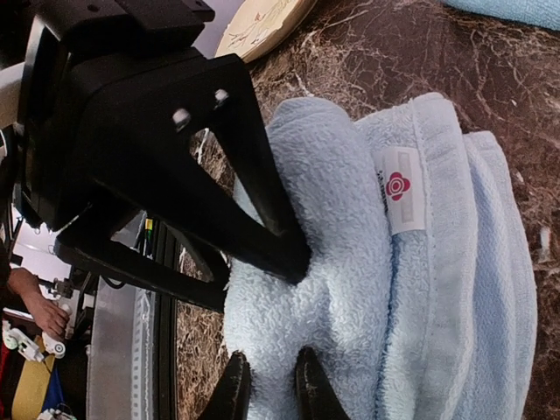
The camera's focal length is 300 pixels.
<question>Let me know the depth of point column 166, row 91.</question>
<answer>approximately 64 mm</answer>
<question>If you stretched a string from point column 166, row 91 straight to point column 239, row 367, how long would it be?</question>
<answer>approximately 75 mm</answer>
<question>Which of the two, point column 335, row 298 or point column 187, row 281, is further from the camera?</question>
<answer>point column 187, row 281</answer>
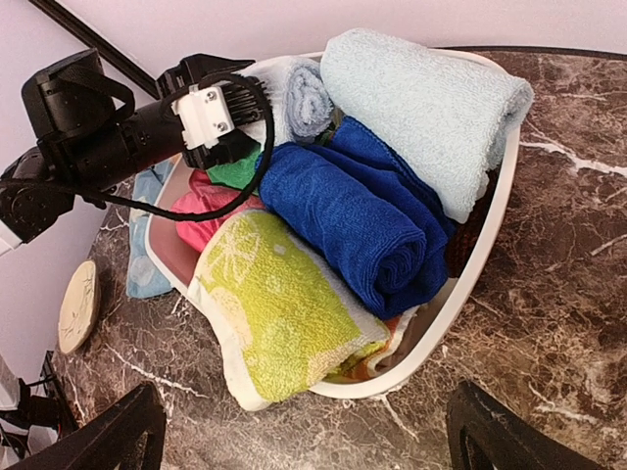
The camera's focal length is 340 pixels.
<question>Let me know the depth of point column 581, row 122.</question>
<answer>approximately 219 mm</answer>
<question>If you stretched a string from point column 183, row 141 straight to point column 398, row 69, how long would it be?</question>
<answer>approximately 190 mm</answer>
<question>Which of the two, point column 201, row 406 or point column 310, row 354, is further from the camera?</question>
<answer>point column 201, row 406</answer>
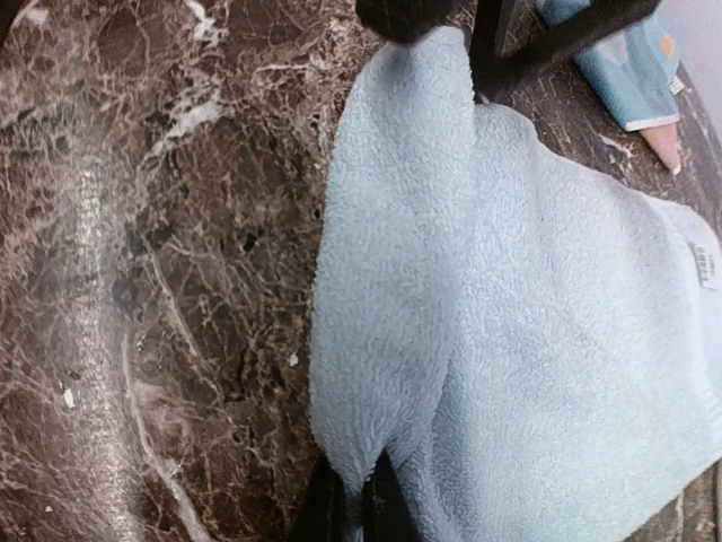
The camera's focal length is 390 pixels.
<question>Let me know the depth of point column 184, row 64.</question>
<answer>approximately 112 mm</answer>
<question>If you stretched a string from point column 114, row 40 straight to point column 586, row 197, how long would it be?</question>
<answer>approximately 208 mm</answer>
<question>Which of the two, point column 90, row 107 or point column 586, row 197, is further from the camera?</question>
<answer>point column 586, row 197</answer>
